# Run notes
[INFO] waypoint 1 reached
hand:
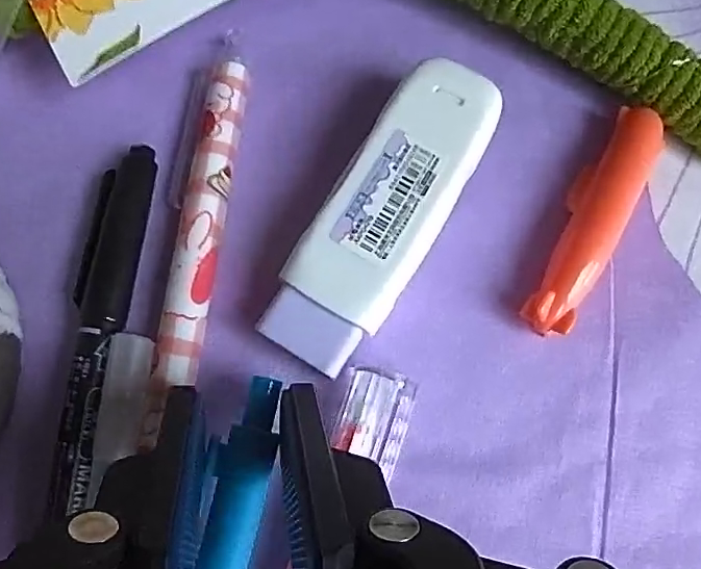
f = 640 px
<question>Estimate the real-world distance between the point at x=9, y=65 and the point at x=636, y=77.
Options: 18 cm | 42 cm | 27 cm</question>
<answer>18 cm</answer>
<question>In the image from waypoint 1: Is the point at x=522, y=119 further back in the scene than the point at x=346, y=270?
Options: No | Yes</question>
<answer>Yes</answer>
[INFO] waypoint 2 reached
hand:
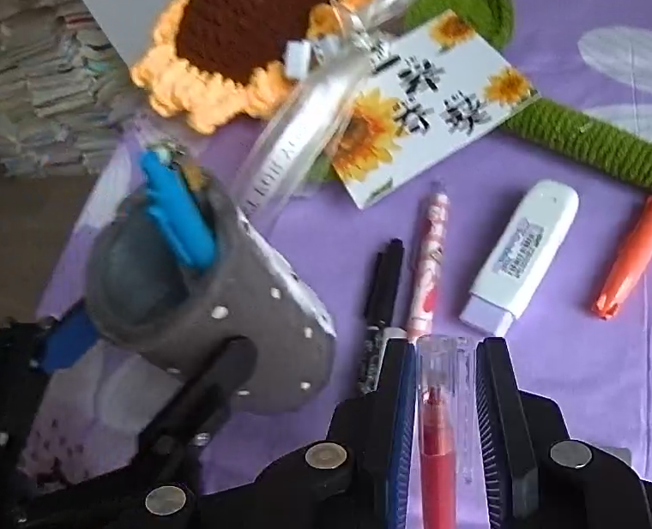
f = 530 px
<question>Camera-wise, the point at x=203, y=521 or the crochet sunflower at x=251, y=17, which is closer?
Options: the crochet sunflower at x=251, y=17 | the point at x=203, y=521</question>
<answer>the point at x=203, y=521</answer>
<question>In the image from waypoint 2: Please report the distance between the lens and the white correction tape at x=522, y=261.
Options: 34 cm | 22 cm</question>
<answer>22 cm</answer>
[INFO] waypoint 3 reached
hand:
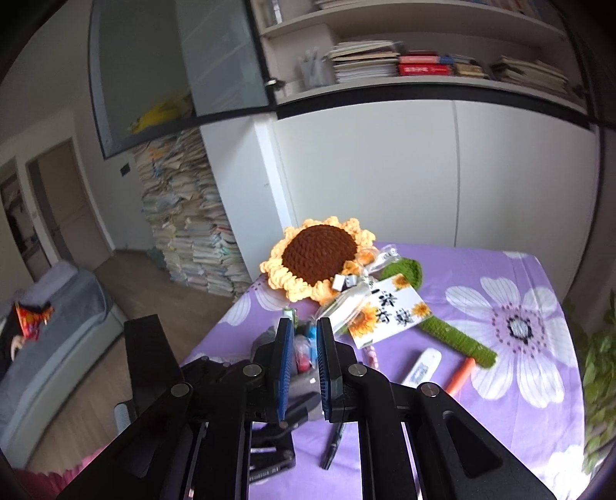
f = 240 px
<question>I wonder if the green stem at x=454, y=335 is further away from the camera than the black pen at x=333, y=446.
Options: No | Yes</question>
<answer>Yes</answer>
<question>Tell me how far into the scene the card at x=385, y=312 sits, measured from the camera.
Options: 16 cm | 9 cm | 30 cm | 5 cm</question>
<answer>30 cm</answer>
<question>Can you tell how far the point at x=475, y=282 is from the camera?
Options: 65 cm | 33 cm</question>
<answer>33 cm</answer>
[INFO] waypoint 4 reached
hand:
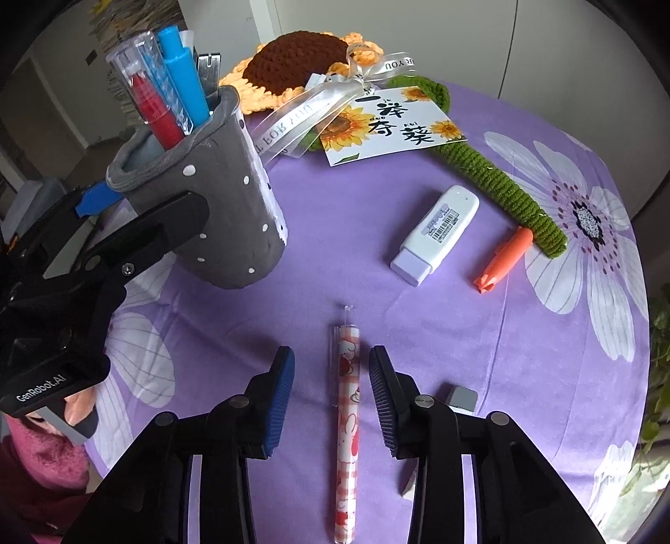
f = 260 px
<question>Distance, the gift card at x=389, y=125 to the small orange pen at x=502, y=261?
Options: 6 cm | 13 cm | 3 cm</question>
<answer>13 cm</answer>
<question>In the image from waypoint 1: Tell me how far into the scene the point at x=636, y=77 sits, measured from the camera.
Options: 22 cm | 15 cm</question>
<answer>15 cm</answer>
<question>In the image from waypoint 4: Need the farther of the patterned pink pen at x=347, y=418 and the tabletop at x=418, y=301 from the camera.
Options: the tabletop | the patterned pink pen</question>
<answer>the tabletop</answer>
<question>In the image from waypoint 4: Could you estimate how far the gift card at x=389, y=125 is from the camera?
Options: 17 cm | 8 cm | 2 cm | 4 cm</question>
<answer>17 cm</answer>
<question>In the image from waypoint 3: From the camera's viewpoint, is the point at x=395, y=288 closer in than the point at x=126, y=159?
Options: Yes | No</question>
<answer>Yes</answer>
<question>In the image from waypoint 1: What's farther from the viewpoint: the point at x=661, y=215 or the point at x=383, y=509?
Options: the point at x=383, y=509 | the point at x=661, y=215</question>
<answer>the point at x=661, y=215</answer>
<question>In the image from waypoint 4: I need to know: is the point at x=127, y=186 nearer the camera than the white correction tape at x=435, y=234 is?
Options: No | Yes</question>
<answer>Yes</answer>
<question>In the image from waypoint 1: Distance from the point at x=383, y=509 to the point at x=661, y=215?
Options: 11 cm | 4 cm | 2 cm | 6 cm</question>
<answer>11 cm</answer>
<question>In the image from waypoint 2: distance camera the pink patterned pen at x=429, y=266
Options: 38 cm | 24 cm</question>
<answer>24 cm</answer>
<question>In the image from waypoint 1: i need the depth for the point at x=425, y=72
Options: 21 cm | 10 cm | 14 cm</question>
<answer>14 cm</answer>
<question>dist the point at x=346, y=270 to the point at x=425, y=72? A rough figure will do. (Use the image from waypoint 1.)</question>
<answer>5 cm</answer>
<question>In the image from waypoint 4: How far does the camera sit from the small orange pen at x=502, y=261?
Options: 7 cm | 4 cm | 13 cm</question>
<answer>13 cm</answer>
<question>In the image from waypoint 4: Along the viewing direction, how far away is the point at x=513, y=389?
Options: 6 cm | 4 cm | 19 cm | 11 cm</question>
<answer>11 cm</answer>
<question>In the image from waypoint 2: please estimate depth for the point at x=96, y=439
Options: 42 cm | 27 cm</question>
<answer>27 cm</answer>
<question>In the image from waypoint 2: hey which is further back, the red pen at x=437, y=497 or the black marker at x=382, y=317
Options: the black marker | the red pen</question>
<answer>the black marker</answer>
